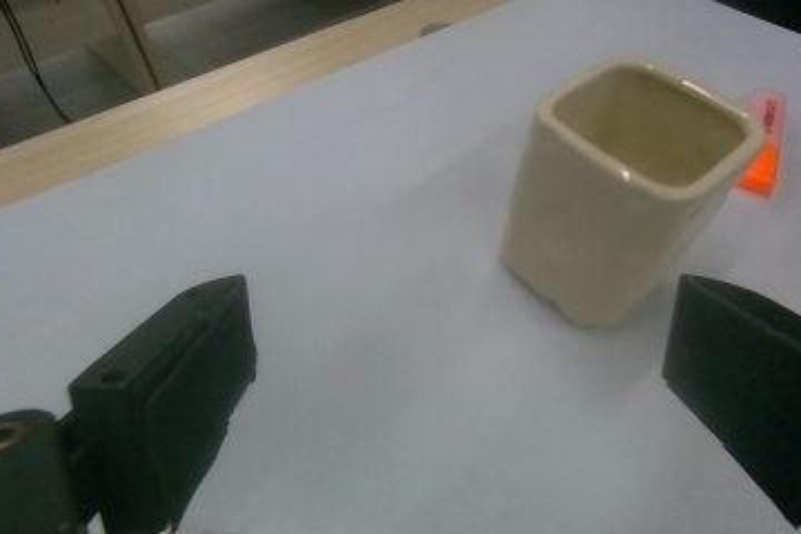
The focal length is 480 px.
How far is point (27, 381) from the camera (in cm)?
24.0
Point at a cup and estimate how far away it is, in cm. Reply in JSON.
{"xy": [628, 188], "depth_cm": 18.6}
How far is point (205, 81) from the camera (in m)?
0.436
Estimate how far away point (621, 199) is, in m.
0.190
